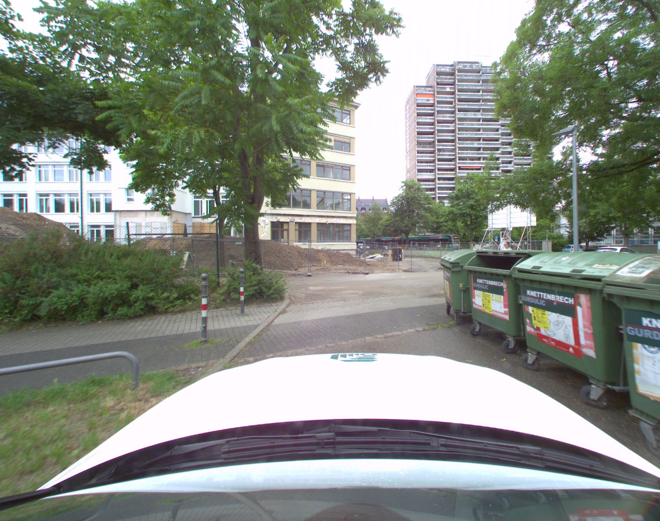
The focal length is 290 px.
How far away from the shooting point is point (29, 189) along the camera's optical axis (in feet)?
134

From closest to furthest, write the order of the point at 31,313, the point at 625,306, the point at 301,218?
the point at 625,306 → the point at 31,313 → the point at 301,218

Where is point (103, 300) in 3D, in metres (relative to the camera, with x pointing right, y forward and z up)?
(-4.72, 6.43, -0.81)

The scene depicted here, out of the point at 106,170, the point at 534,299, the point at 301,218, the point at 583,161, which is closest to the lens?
the point at 534,299

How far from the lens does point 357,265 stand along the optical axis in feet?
77.3

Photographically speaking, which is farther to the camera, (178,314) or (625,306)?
(178,314)

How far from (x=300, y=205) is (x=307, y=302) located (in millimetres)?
35330

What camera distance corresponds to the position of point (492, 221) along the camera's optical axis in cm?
2961

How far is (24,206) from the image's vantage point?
41.2 m

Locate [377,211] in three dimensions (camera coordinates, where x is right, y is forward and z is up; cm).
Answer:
(992, 5766, 1000)

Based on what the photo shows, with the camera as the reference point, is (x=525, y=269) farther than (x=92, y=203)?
No

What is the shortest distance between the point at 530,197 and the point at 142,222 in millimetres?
40333

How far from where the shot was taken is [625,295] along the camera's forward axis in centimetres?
207

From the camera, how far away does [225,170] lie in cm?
664

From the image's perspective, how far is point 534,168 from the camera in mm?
10474

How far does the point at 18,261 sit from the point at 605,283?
943cm

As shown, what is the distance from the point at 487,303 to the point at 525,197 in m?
8.64

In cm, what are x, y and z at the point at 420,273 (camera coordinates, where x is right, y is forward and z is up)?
(565, 1737, -76)

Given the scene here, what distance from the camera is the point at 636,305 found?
1990 mm

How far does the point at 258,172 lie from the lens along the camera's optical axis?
742 cm

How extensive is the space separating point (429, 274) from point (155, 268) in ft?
44.8

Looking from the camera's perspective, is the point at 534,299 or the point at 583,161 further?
the point at 583,161

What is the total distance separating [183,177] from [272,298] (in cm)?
395
